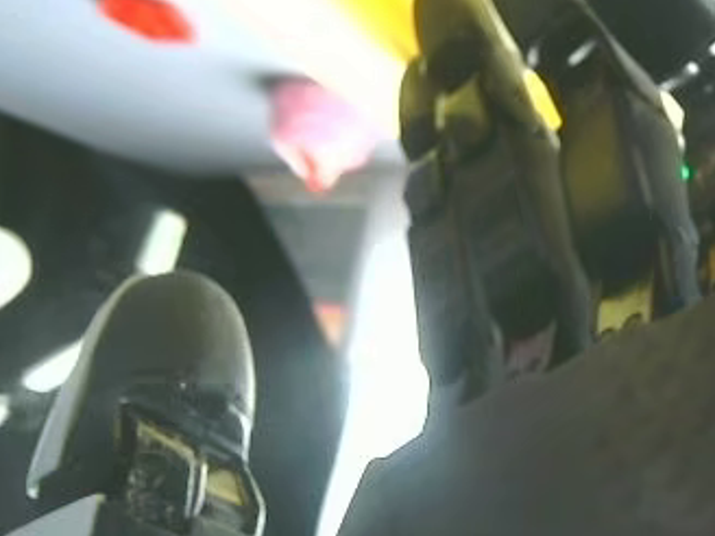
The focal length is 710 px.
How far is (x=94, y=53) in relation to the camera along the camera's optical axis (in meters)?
0.492

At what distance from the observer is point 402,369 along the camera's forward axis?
55.4 cm

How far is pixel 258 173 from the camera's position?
72.9 centimetres

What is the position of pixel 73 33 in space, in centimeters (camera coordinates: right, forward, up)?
(-17.3, 46.8, 14.6)

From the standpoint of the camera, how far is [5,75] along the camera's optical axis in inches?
23.23

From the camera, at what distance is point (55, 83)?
0.580 meters

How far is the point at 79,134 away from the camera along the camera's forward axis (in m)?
0.728

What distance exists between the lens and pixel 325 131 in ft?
1.470

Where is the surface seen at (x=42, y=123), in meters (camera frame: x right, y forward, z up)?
(-0.292, 0.723, 0.138)

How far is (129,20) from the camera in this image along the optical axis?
1.347 feet

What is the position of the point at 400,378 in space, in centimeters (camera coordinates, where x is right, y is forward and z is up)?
(3.4, 55.1, -8.4)

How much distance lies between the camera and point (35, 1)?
427mm
